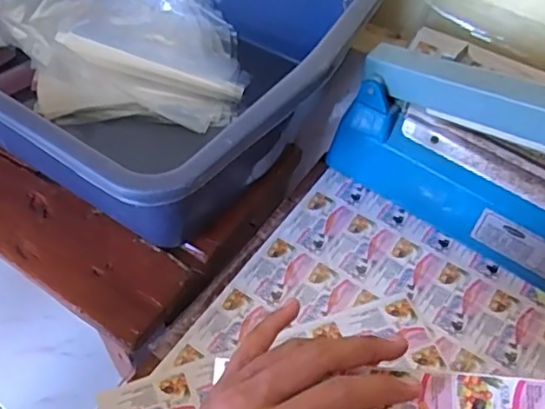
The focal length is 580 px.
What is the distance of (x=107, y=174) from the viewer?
0.403 m

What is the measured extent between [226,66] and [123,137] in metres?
0.147

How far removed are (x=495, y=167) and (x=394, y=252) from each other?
108 mm

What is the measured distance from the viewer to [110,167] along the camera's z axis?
407 mm

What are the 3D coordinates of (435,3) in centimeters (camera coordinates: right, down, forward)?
(15.3, -19.2, 60.3)

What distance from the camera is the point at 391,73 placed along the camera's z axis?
51.2cm

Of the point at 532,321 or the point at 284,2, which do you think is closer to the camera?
the point at 532,321

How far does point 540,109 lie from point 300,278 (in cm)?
22.5

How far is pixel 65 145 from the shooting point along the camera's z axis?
1.379 feet

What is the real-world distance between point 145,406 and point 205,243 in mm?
164

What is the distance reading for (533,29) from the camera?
22.62 inches

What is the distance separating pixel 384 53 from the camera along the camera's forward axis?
0.509 m

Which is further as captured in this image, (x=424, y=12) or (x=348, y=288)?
(x=424, y=12)

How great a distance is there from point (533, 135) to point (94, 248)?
38.3 cm

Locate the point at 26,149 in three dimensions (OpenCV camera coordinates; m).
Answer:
(-0.258, -0.057, 0.577)

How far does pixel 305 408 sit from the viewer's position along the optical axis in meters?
0.276

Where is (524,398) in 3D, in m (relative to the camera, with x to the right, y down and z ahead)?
(0.126, 0.100, 0.308)

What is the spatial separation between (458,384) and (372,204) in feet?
0.877

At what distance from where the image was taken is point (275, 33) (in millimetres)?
687

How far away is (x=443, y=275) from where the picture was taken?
52.7 cm
